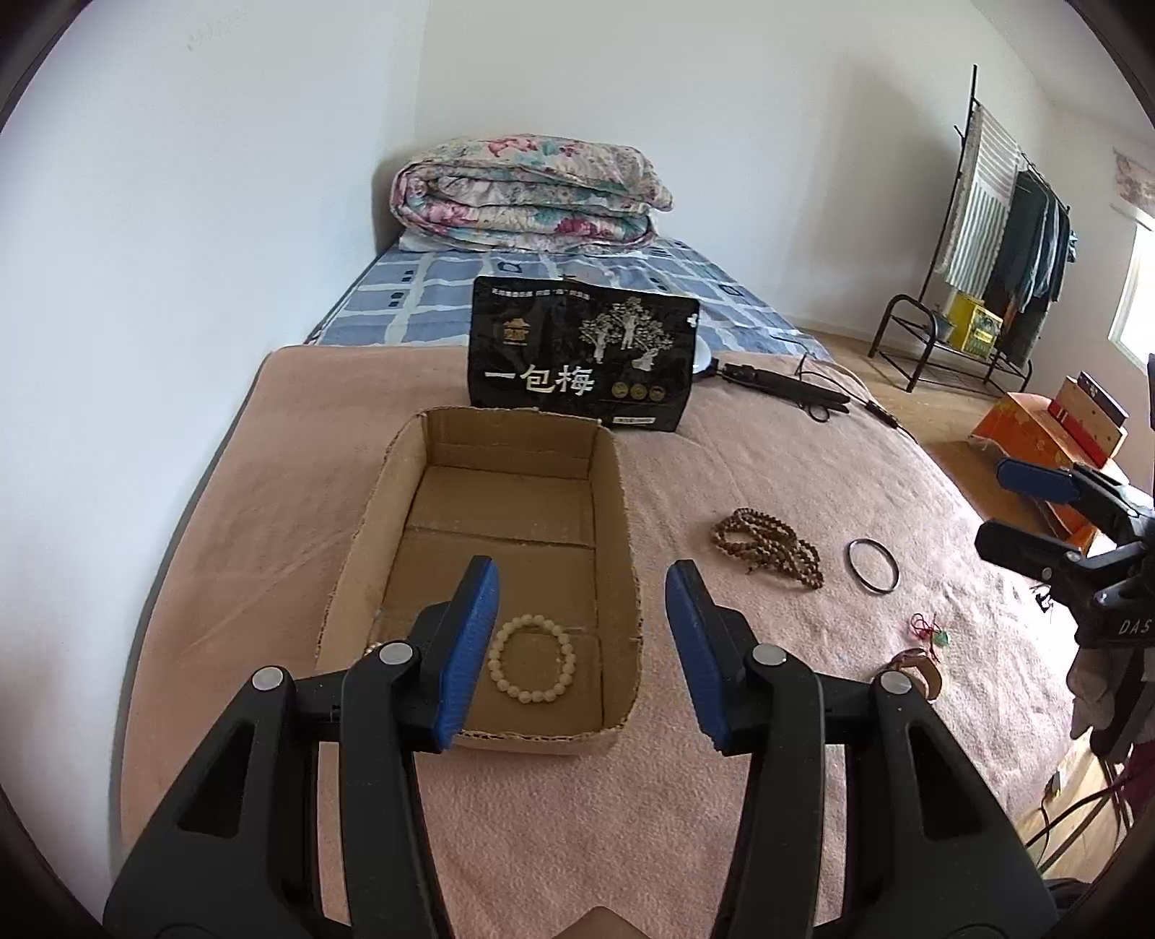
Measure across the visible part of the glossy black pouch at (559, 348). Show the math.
Physical size ≈ 23.5 cm
Endpoints: (469, 336), (692, 367)
Apparent size = √((692 - 469)² + (367 - 336)²) = 225 px
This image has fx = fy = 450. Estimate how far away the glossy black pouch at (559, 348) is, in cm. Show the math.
Distance from the camera = focal length · physical size / apparent size = 450 · 23.5 / 225 = 47.0 cm
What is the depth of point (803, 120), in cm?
127.7
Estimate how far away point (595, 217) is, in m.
1.083
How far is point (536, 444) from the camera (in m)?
0.392
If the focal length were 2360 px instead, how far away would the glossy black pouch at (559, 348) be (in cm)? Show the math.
Distance from the camera = focal length · physical size / apparent size = 2360 · 23.5 / 225 = 246.5 cm
